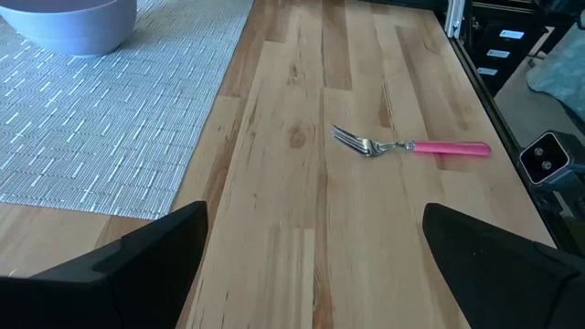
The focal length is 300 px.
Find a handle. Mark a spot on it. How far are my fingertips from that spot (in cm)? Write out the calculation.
Where the fingertips would meet: pixel (321, 219), depth ~ 11.0 cm
Handle: pixel (450, 147), depth ~ 33.8 cm
Forward = object depth - fingertip depth = 33.8 - 11.0 = 22.8 cm
Right of the fingertips ~ 16.9 cm
Down from the fingertips ~ -4.2 cm
Straight-line distance = sqrt(forward**2 + right**2 + down**2) = sqrt(22.8**2 + 16.9**2 + (-4.2)**2) = 28.7 cm
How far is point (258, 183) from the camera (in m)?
0.289
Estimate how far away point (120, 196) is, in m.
0.263
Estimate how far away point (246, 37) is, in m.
0.459
